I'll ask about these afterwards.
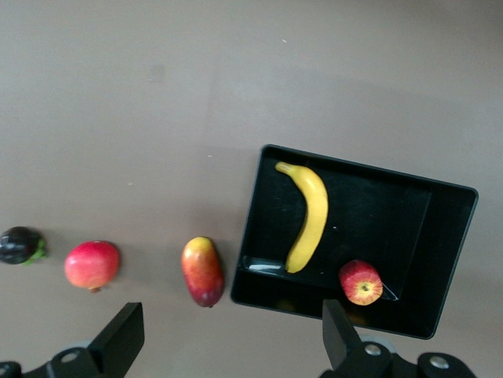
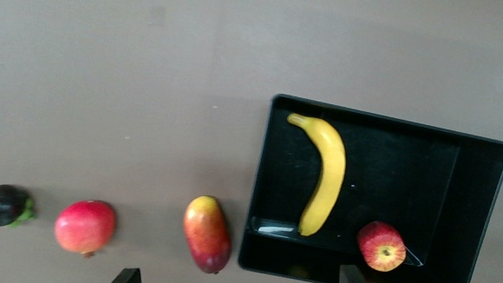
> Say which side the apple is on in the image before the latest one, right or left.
Right.
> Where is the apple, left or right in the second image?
Right.
